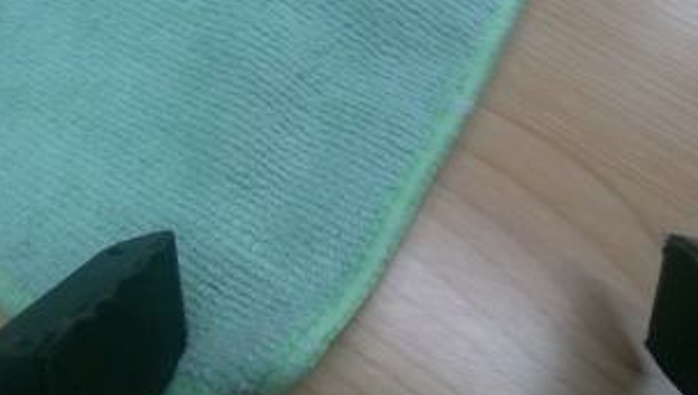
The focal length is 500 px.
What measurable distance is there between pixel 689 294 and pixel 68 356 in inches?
3.42

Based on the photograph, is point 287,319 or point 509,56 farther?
point 509,56

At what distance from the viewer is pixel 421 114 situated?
121mm

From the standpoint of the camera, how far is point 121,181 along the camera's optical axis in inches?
4.43

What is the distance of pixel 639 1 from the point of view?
13.9cm

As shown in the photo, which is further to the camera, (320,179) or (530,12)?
(530,12)

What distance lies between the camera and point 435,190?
0.373 ft

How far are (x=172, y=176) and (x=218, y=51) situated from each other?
0.03 m

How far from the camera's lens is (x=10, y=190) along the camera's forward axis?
11.1 cm

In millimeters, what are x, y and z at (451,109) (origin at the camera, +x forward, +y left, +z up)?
(122, -25, 21)

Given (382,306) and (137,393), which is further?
(382,306)

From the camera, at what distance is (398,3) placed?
131mm

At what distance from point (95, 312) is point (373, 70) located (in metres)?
0.09

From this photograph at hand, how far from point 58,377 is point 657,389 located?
10.5 centimetres

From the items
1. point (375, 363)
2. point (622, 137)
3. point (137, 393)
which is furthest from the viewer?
point (622, 137)

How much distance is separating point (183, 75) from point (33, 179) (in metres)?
0.04

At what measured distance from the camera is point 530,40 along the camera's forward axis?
132 millimetres

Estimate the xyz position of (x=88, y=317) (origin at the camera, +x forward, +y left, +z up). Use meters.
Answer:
(0.062, 0.032, -0.015)

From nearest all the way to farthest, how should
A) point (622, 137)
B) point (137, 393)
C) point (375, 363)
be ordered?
point (137, 393), point (375, 363), point (622, 137)

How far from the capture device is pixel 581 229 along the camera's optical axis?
0.363 ft

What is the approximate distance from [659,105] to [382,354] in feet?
0.31

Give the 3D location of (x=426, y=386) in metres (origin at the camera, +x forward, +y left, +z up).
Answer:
(0.096, -0.015, -0.037)

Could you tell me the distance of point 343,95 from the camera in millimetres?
122
